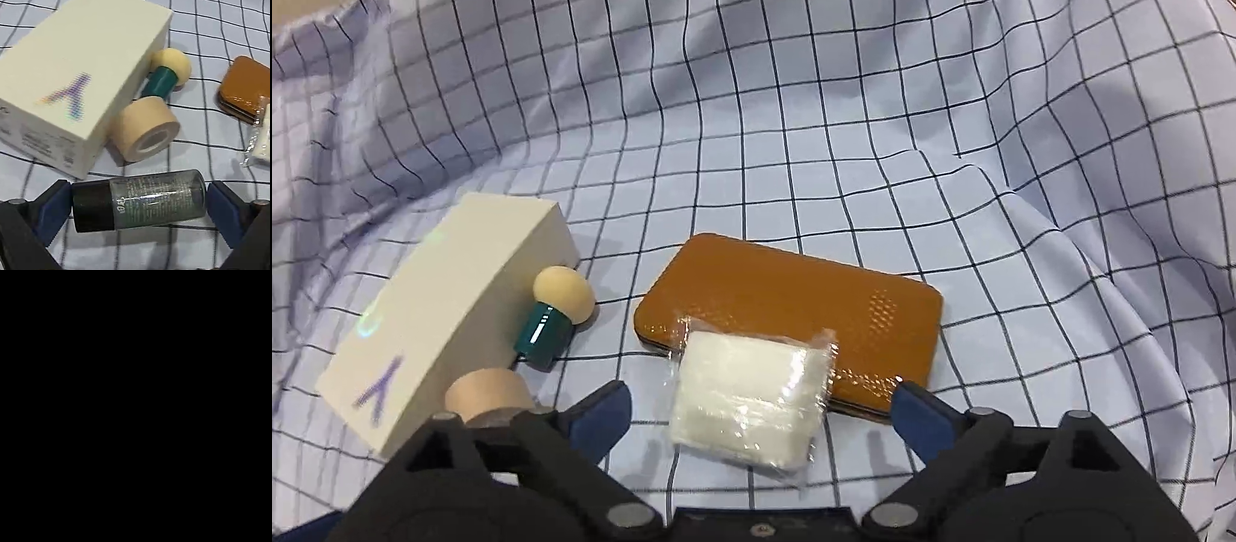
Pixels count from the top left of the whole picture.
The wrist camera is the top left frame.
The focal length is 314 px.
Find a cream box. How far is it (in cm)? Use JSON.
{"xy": [72, 79], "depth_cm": 21.0}
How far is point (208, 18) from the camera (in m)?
0.391
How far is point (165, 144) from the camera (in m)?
0.247
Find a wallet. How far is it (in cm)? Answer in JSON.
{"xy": [260, 88], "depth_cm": 29.5}
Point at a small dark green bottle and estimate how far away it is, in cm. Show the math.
Pixel: (139, 205)
Edge pixels: (136, 176), (142, 226)
Size in pixels = √((142 - 136)² + (226 - 176)²) = 50 px
True size ≈ 2.4 cm
Depth = focal length × true size / size in pixels = 314 × 2.4 / 50 = 15.1 cm
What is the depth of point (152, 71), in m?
0.285
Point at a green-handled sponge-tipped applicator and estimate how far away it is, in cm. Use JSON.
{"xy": [166, 75], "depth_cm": 27.6}
